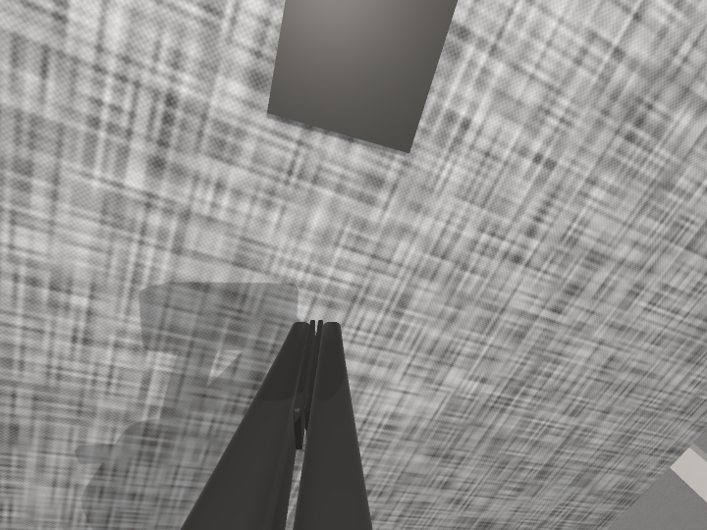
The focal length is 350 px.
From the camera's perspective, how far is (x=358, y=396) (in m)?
0.263

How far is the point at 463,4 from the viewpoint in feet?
0.556

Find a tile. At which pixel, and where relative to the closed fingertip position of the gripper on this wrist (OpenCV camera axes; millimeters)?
(359,66), offset (16, -121, 46)

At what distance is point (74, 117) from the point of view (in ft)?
0.532

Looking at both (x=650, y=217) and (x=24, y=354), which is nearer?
(x=24, y=354)

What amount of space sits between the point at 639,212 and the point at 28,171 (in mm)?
360

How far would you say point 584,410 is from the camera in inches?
12.40

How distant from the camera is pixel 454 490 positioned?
0.332 m

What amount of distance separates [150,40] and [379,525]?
0.414 m

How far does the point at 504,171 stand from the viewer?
20.8 centimetres

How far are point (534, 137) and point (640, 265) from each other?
0.140m

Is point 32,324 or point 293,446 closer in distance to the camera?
point 293,446

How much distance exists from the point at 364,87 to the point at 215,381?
0.205m

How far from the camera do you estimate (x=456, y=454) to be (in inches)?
12.23

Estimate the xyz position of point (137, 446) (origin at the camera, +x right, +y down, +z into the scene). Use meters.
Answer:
(-0.155, 0.130, 0.248)

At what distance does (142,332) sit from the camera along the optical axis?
0.212 m

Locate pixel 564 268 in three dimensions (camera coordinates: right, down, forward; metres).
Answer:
(0.150, 0.002, 0.245)
